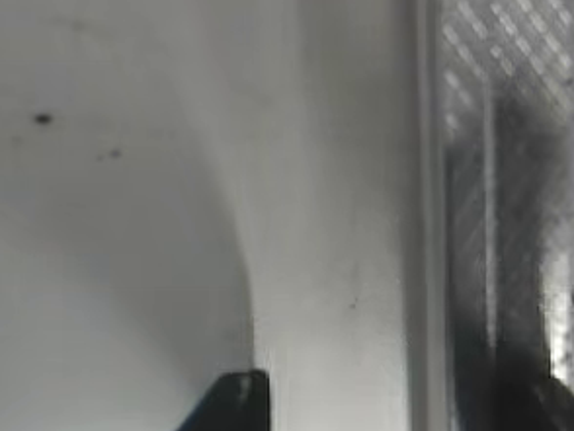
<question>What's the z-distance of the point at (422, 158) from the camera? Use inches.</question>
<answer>~4.4 in</answer>
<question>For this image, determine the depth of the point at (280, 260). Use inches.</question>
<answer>~4.6 in</answer>
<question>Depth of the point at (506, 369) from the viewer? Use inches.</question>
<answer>~4.6 in</answer>
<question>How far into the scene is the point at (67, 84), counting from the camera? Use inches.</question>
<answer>~4.3 in</answer>
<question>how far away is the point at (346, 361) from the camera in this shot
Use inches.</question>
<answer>~4.8 in</answer>
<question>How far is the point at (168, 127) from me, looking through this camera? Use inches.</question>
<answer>~4.3 in</answer>
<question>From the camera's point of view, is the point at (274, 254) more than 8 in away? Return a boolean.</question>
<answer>false</answer>
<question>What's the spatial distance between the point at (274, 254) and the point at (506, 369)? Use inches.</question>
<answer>~1.2 in</answer>
